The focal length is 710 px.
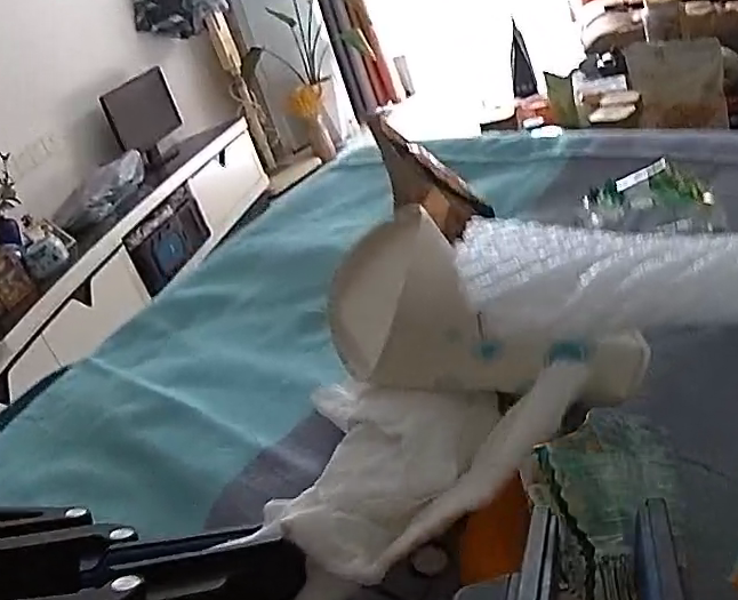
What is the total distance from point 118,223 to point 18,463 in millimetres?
2069

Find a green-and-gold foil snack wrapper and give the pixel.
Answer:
(622, 560)

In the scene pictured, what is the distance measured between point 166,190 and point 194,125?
2.907 feet

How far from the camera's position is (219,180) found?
2.837 metres

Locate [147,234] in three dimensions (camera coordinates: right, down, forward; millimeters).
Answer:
(-778, -227, 2354)

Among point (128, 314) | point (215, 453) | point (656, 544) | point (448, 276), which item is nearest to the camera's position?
point (656, 544)

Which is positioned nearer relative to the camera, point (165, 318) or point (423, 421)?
point (423, 421)

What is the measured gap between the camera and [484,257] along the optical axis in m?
0.185

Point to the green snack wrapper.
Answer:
(610, 480)

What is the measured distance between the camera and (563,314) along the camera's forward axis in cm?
16.6

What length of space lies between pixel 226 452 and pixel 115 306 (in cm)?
204.6

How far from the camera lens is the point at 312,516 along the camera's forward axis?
170 mm

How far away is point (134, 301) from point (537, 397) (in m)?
2.238

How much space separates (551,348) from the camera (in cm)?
16.6

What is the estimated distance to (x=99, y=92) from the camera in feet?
9.006

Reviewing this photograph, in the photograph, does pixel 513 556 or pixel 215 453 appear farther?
pixel 215 453

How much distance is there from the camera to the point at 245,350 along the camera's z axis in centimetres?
33.0

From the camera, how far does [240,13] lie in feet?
10.928

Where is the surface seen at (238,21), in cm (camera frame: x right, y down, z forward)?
(-73.5, -137.9, 334.2)
